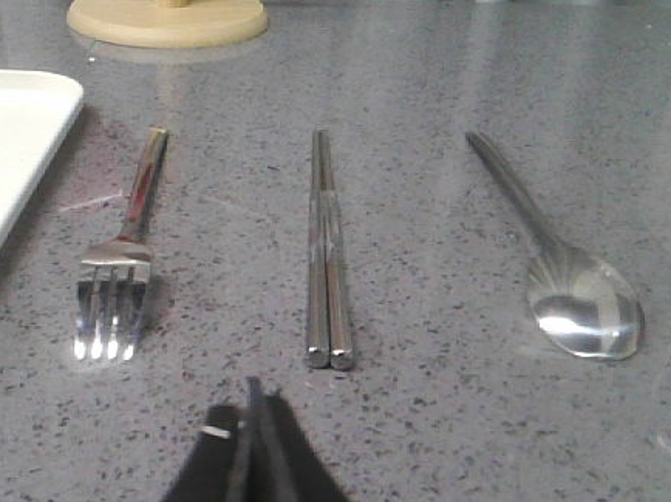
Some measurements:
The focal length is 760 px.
### If the photo were rotated a quarter turn counterclockwise, would the long-handled spoon seen at <560, 272> end up nearer the top or bottom?
top

### Suppose a detector swapped the horizontal pixel positions of the fork seen at <122, 252> and the long-handled spoon seen at <560, 272>, with x growing rightward. Would the x-value it gives the fork seen at <122, 252> be too small or too large?
too large

### Should someone push the fork seen at <122, 252> rightward, as the camera sees it, to bring it within the gripper's reach?
yes

